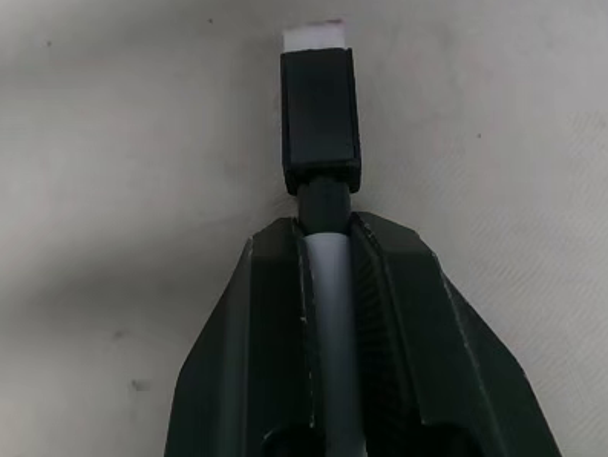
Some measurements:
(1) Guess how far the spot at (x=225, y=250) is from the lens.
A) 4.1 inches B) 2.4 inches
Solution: A
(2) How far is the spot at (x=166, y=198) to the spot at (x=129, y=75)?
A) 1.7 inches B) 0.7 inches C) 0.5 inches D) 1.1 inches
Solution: D
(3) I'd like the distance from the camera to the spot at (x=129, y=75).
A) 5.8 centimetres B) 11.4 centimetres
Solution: B
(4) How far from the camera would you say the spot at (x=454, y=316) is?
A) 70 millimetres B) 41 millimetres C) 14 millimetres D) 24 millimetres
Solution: A
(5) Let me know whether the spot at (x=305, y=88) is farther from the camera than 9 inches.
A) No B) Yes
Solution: A
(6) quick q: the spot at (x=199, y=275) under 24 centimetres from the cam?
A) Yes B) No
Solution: A
